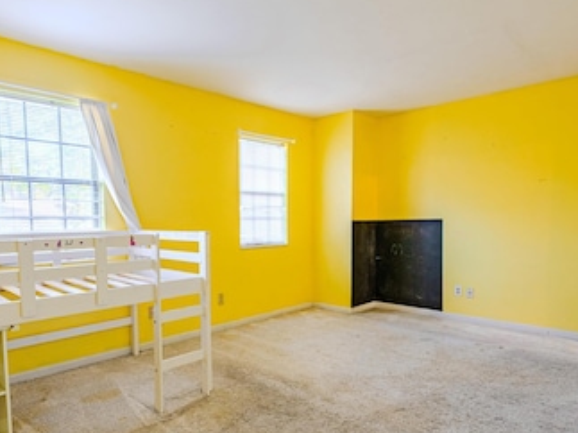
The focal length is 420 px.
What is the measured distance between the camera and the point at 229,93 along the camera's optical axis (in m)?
4.42

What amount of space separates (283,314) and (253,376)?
2.02m

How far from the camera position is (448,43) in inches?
135

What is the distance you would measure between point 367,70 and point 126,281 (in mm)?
2694

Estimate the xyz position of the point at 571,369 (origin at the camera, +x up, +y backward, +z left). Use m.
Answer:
(-1.18, -3.41, -2.09)

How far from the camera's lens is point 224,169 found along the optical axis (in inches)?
176

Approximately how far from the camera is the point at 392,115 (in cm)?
557

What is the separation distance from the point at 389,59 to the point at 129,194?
7.82 ft

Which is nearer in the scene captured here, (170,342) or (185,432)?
(185,432)

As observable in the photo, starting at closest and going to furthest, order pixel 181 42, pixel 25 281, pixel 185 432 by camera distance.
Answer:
pixel 25 281 < pixel 185 432 < pixel 181 42

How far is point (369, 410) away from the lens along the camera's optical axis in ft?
8.45

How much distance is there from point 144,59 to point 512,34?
106 inches

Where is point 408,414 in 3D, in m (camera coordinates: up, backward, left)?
(-1.20, -2.54, -0.69)

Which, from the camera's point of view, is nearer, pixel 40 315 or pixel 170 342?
pixel 40 315

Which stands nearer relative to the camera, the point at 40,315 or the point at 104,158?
the point at 40,315

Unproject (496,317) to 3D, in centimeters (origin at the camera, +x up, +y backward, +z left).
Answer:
(-110, -472, -214)

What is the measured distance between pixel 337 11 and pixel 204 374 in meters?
2.46

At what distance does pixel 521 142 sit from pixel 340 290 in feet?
7.98

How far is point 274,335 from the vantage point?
4171 mm

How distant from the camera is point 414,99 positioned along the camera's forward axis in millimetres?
4904

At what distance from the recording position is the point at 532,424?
8.14 feet

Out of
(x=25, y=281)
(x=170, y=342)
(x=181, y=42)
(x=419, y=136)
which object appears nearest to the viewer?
(x=25, y=281)

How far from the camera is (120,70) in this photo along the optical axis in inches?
139
